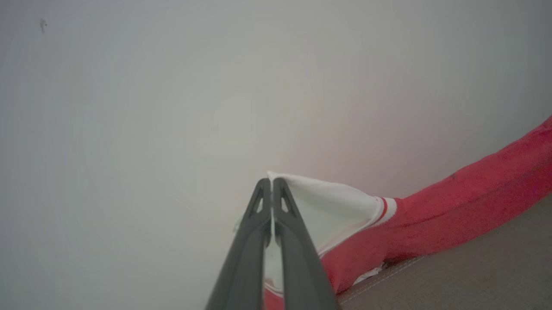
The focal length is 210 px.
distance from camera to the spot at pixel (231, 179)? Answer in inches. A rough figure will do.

13 inches

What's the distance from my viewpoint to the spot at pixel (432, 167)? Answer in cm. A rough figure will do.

32 centimetres

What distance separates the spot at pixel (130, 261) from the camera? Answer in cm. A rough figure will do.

32 centimetres

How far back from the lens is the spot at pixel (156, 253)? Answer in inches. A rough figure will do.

13 inches

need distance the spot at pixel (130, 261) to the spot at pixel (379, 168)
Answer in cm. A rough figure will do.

40 centimetres

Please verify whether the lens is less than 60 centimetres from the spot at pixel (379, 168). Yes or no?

Yes

